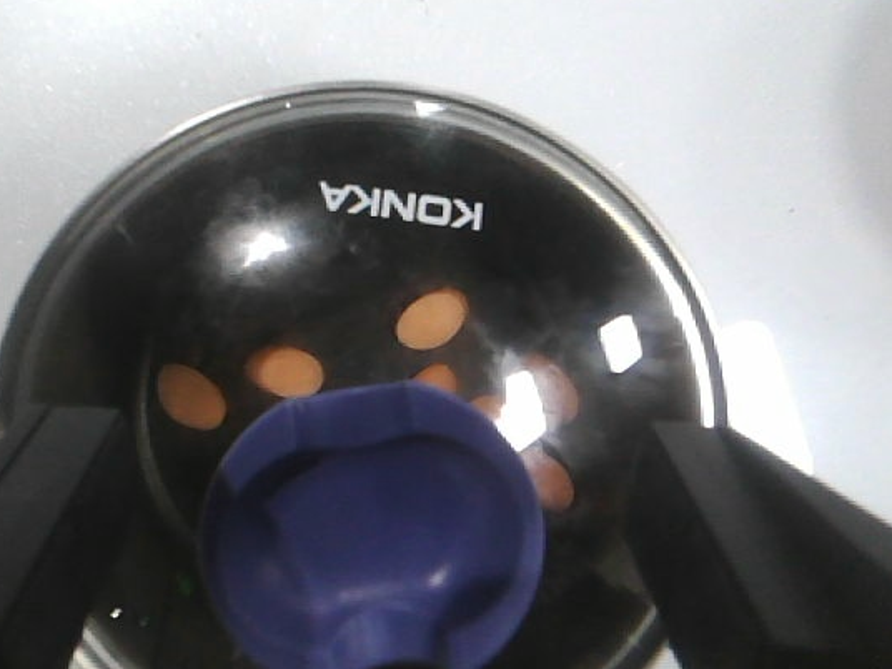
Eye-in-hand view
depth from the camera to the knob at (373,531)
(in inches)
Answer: ~5.8 in
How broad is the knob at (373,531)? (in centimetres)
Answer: ~6.1 cm
